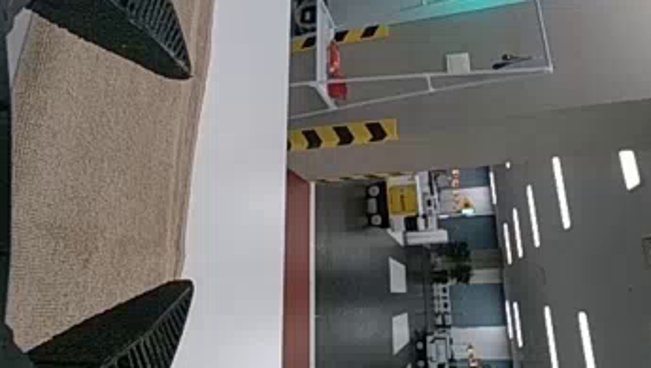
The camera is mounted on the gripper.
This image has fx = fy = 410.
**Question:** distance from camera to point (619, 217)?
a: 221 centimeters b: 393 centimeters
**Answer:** b: 393 centimeters

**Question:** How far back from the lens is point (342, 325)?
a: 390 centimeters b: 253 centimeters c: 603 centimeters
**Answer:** a: 390 centimeters

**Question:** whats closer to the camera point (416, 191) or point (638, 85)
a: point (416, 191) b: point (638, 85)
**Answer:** b: point (638, 85)

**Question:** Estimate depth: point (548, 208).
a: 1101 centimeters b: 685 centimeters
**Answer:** b: 685 centimeters

